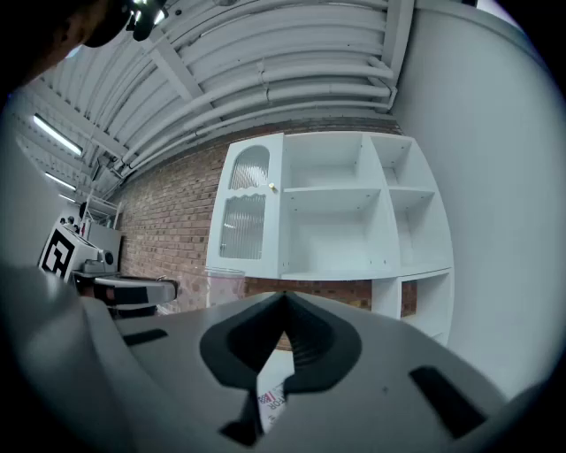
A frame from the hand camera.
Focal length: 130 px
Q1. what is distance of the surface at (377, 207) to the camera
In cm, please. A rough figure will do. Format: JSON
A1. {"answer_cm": 49}

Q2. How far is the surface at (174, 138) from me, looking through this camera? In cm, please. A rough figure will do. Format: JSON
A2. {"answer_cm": 120}

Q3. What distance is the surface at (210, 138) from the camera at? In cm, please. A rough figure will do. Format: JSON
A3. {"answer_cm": 131}

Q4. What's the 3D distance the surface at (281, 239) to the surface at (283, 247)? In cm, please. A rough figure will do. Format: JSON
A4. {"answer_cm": 4}

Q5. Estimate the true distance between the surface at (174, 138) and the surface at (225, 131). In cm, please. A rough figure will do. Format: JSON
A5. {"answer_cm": 70}

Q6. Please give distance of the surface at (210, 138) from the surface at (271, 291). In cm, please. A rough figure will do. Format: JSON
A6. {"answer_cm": 173}

